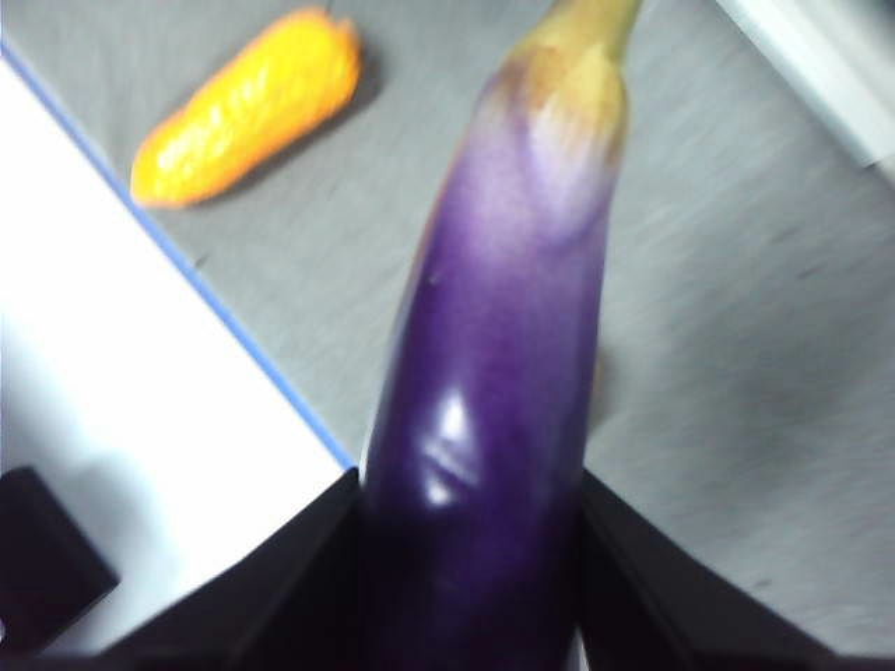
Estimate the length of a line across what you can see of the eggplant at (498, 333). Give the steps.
Real size ≈ 3.2 cm
Opposite edges: (398, 323), (596, 344)
Size in pixels = √((596 − 398)² + (344 − 323)²) = 199 px
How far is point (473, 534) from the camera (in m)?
0.086
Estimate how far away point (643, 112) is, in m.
0.347
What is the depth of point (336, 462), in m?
0.343
